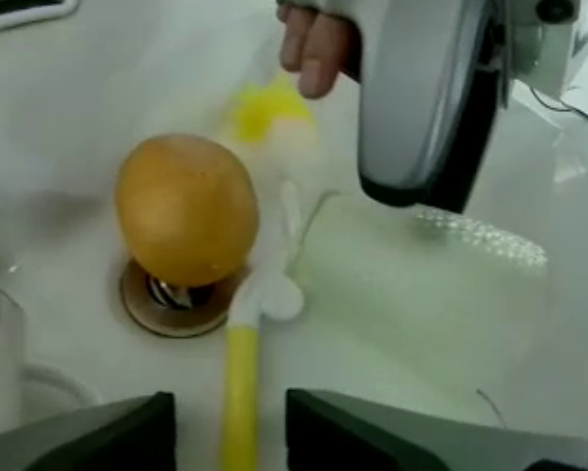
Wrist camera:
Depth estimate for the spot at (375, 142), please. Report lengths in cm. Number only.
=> 7.4
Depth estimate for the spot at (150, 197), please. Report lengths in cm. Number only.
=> 10.0
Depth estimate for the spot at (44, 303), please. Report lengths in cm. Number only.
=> 9.1
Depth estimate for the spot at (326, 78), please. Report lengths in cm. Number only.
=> 10.2
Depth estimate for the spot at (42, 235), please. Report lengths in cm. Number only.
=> 10.3
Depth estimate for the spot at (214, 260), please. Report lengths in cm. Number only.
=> 11.1
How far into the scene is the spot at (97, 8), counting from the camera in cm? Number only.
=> 10.8
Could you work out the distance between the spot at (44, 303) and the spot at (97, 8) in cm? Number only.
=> 15.7
